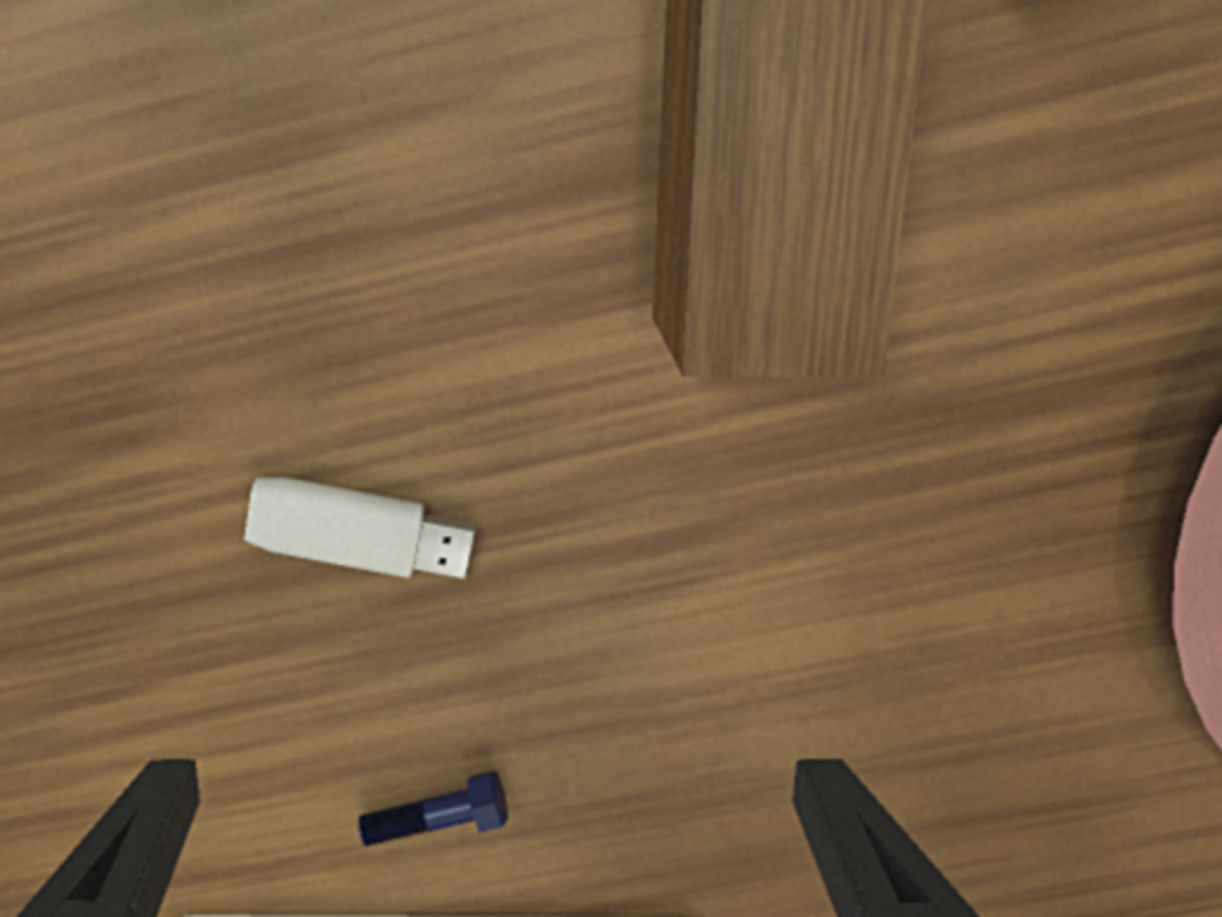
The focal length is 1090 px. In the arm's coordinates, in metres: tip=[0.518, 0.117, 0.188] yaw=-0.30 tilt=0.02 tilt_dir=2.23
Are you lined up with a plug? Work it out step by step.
Plug: at (355, 528)
Where the gripper would land: (500, 431)
Error right in the picture ≈ -0.032 m
Error up in the picture ≈ -0.019 m
Picture right, in the arm's axes = (cos(yaw), sin(yaw)) = (cos(-0.30), sin(-0.30)) = (0.955, -0.296)
Picture up, in the arm's axes = (-sin(yaw), cos(yaw)) = (0.296, 0.955)
Move = error right × picture right + error up × picture up = -0.032 × (0.955, -0.296) + (-0.019) × (0.296, 0.955) = (-0.036, -0.009) m
Goal = tip + move = (0.518, 0.117) + (-0.036, -0.009) = (0.482, 0.108) m
Distance to move = √((-0.036)² + (-0.009)²) = 0.037 m
Lined up (within 0.02 m)? 0.037 ≥ 0.02, so no
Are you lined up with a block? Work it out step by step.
Block: at (785, 152)
Where the gripper would land: (500, 431)
Error right in the picture ≈ 0.047 m
Error up in the picture ≈ 0.064 m
Picture right, in the arm's axes = (cos(yaw), sin(yaw)) = (cos(-0.30), sin(-0.30)) = (0.955, -0.296)
Picture up, in the arm's axes = (-sin(yaw), cos(yaw)) = (0.296, 0.955)
Move = error right × picture right + error up × picture up = 0.047 × (0.955, -0.296) + 0.064 × (0.296, 0.955) = (0.064, 0.047) m
Goal = tip + move = (0.518, 0.117) + (0.064, 0.047) = (0.582, 0.164) m
Distance to move = √(0.064² + 0.047²) = 0.079 m
Lined up (within 0.02 m)? 0.079 ≥ 0.02, so no
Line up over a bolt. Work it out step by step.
Bolt: at (440, 811)
Where the gripper would land: (500, 431)
Error right in the picture ≈ -0.015 m
Error up in the picture ≈ -0.095 m
Picture right, in the arm's axes = (cos(yaw), sin(yaw)) = (cos(-0.30), sin(-0.30)) = (0.955, -0.296)
Picture up, in the arm's axes = (-sin(yaw), cos(yaw)) = (0.296, 0.955)
Move = error right × picture right + error up × picture up = -0.015 × (0.955, -0.296) + (-0.095) × (0.296, 0.955) = (-0.042, -0.086) m
Goal = tip + move = (0.518, 0.117) + (-0.042, -0.086) = (0.476, 0.031) m
Distance to move = √((-0.042)² + (-0.086)²) = 0.096 m
Lined up to begin with (within 0.02 m)? 0.096 ≥ 0.02, so no
